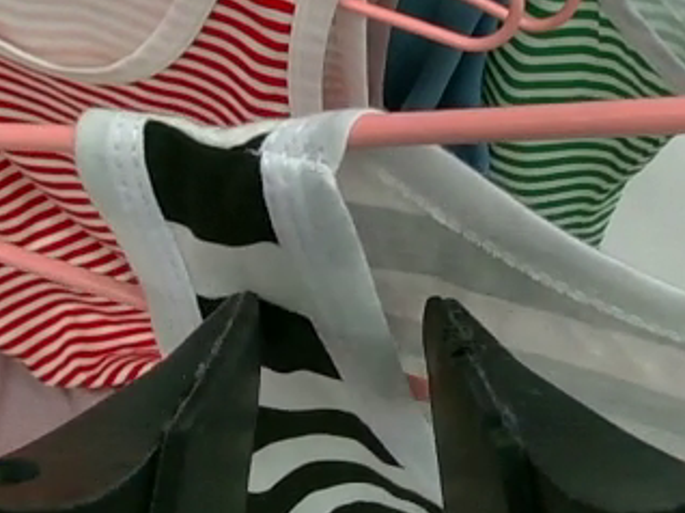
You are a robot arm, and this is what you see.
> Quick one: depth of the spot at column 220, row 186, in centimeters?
14.2 centimeters
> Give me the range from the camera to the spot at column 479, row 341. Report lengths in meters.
0.121 meters
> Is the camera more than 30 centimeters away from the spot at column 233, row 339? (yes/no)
no
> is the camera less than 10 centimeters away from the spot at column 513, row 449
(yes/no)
yes
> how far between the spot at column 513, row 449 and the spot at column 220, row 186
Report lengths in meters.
0.076 meters
